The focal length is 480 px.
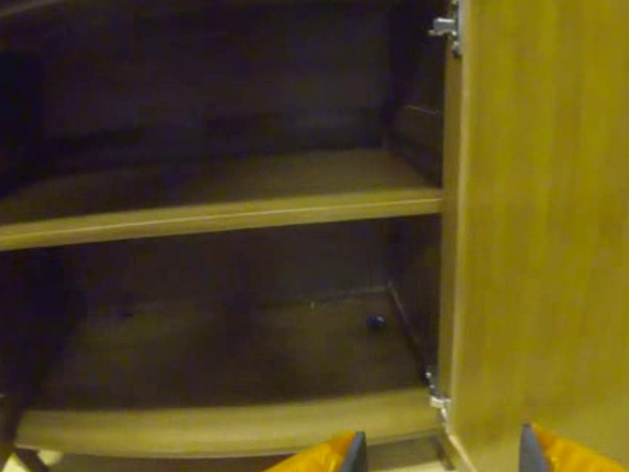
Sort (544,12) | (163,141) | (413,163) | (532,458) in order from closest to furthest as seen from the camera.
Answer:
(532,458)
(544,12)
(413,163)
(163,141)

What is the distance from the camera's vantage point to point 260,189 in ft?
1.35

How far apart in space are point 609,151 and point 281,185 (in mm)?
299

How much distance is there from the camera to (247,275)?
28.09 inches

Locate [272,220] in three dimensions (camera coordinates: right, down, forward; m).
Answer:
(-0.032, -0.013, 0.350)

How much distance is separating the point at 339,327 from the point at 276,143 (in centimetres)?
31.1

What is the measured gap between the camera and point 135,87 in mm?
541

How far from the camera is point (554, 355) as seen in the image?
0.760 feet

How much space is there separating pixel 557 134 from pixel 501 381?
0.21 meters

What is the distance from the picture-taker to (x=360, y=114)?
1.885 feet

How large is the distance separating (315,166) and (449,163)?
0.17 metres

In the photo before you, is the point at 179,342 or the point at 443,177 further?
the point at 179,342

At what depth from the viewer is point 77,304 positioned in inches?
27.30

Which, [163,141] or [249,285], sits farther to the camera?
[249,285]

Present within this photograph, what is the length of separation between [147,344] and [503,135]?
1.893 feet

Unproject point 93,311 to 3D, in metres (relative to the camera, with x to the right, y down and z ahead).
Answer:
(-0.375, 0.135, 0.705)

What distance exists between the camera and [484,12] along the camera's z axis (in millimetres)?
264

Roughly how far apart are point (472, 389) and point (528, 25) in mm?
333

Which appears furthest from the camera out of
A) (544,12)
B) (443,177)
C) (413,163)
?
(413,163)

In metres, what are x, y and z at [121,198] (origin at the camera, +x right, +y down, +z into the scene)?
(-0.186, -0.040, 0.416)

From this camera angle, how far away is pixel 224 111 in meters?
0.56

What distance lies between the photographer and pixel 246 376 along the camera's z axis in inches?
22.52
